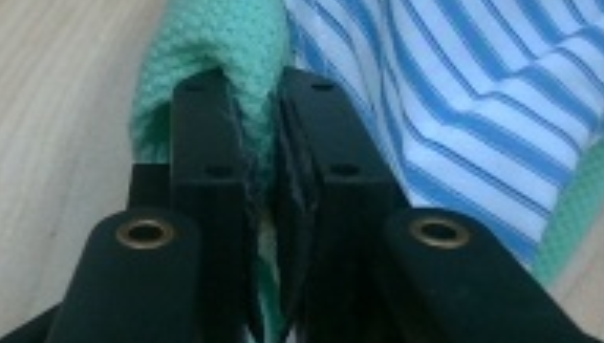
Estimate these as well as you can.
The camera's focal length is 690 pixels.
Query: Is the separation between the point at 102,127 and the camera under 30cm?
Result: yes
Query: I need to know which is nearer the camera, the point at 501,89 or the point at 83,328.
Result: point at 83,328
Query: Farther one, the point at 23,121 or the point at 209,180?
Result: point at 23,121
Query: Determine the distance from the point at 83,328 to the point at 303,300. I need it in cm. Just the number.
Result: 3.1
